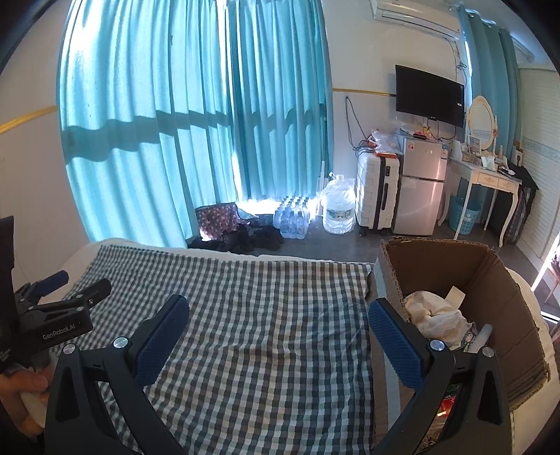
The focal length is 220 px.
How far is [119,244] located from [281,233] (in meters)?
1.248

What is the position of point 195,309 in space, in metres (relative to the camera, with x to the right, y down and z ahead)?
(-0.167, 0.146, 0.385)

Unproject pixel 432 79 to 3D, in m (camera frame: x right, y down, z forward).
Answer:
(1.278, -1.307, 1.103)

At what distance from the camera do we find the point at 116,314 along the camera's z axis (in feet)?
1.181

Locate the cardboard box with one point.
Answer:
(490, 273)

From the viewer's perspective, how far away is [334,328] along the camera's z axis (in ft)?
1.092

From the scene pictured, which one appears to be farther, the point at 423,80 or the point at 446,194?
the point at 446,194

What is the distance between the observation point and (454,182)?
59.58 inches

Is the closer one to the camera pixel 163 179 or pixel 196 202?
pixel 163 179

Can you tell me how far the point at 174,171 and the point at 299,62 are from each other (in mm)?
1420

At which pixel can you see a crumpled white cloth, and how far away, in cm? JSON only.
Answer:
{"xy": [437, 313], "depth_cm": 20.2}

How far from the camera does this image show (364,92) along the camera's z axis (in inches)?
56.13

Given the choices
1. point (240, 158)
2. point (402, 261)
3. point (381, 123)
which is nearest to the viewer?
point (402, 261)

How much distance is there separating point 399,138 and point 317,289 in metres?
1.507

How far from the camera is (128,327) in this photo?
1.098 feet

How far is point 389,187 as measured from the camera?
1.419m

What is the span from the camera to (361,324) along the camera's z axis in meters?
0.327

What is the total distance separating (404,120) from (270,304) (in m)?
1.876

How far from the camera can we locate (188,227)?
57.33 inches
